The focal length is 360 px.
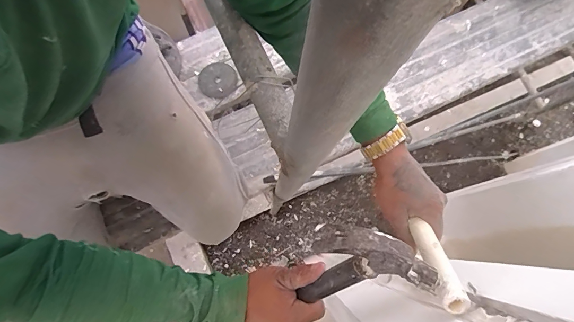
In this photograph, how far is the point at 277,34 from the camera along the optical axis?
0.426 meters

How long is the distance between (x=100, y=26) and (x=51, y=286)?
27.6cm

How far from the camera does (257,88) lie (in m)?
0.412

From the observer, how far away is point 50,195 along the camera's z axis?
560 millimetres

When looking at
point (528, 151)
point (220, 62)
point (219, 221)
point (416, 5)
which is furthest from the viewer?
point (528, 151)

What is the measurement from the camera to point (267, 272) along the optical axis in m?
0.442

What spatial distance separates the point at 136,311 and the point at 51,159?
290mm

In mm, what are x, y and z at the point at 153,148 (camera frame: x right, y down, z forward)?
(-218, -21, 586)

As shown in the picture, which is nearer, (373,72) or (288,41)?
(373,72)

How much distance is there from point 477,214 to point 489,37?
0.681 meters

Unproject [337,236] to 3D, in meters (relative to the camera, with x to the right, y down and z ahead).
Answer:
(0.048, 0.072, 0.343)

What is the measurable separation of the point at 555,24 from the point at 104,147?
1143 mm

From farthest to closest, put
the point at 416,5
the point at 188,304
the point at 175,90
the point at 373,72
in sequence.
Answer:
the point at 175,90 > the point at 188,304 > the point at 373,72 > the point at 416,5

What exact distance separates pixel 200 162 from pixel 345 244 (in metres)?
0.368

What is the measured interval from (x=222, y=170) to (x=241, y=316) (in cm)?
29.4

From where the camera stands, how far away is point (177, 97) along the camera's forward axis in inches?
23.65

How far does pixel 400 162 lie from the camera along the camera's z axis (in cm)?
46.7

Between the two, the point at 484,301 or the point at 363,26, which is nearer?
the point at 363,26

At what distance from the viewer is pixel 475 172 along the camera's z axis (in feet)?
8.279

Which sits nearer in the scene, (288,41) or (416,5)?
(416,5)

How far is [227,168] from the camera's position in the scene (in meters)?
0.674

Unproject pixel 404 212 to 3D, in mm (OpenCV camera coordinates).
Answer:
(152, 67, 464)

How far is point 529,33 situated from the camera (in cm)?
96.1
